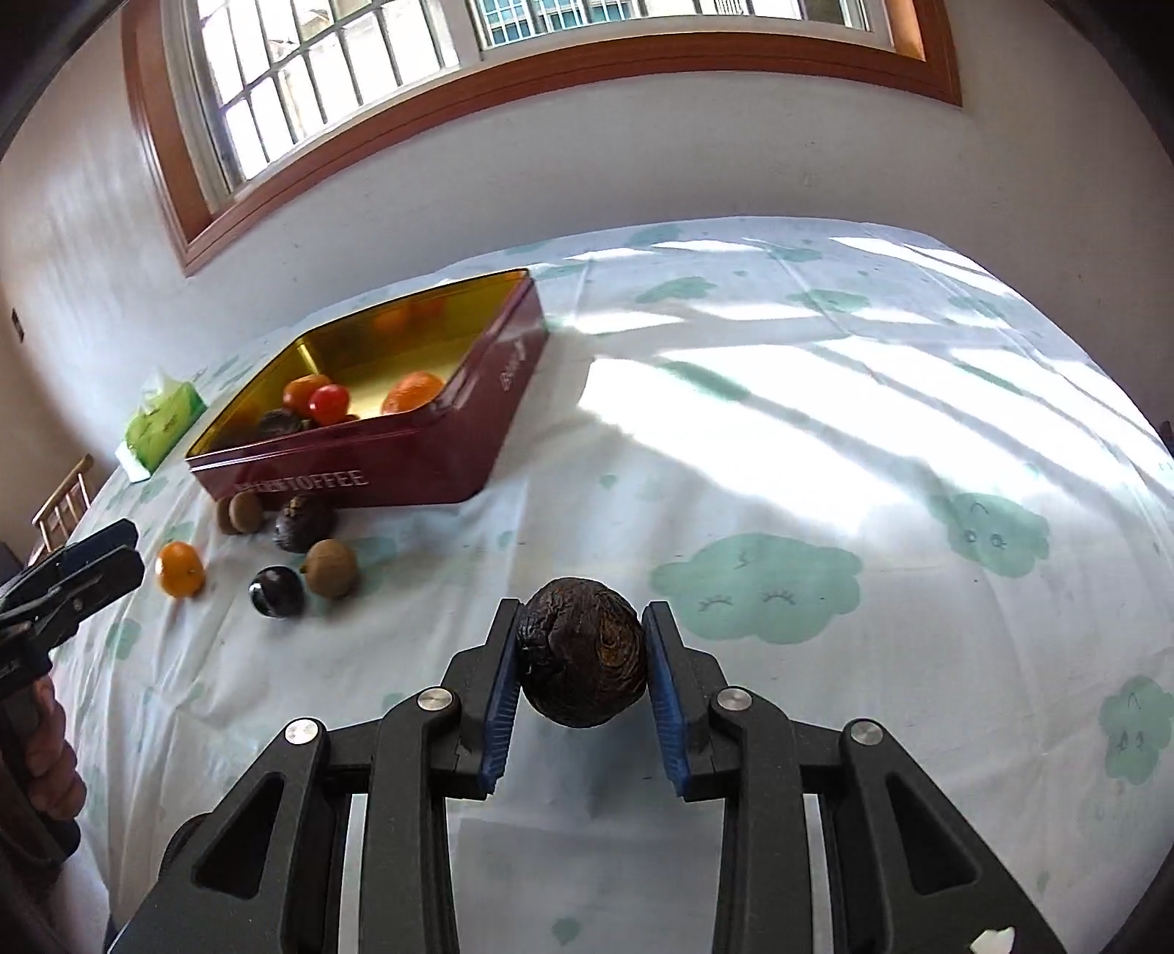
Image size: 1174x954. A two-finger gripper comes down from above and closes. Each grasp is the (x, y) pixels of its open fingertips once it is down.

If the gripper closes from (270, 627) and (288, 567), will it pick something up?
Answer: Yes

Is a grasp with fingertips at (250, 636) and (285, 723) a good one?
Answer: No

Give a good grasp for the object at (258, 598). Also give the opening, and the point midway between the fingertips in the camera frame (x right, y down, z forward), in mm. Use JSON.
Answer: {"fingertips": [[231, 643], [334, 545]], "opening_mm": 76, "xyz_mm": [-145, 45, 177]}

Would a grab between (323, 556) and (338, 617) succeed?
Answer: Yes

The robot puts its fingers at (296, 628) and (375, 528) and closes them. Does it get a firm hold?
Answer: Yes

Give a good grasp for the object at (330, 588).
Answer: [[327, 613], [354, 547]]

